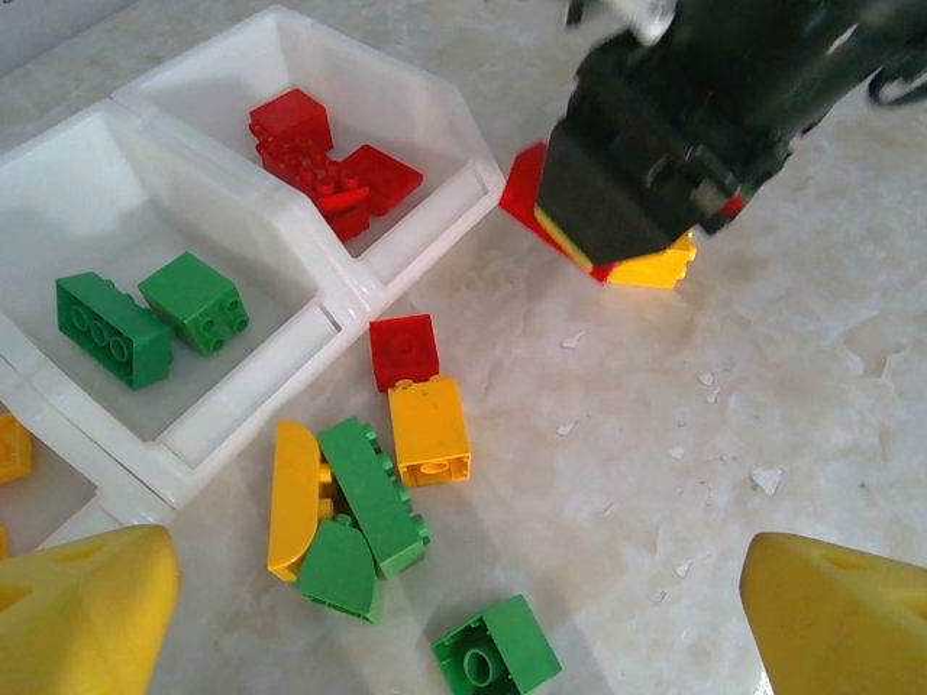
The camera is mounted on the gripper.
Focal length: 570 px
Estimate from the photo: is the green brick at pixel (496, 668) more than 300 millimetres from the gripper's fingertips in a straight line?
=> No
In the image, should the orange brick at pixel (430, 429) move up or down to reach the green brick at pixel (496, 668)?
=> Down
What lateral direction should the gripper take to retreat from the orange brick at pixel (430, 429)?
=> Right
Can you tell me whether moving the gripper 300 millimetres forward would leave its fingertips short of the orange brick at pixel (430, 429)?
=> No
